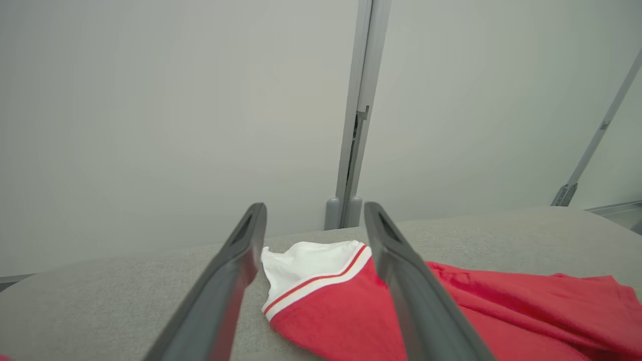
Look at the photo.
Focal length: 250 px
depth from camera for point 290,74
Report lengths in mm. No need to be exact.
539 mm
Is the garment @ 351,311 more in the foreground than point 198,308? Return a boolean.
false
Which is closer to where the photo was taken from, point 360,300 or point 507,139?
point 360,300
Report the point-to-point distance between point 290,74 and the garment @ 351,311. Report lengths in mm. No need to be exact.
498 mm
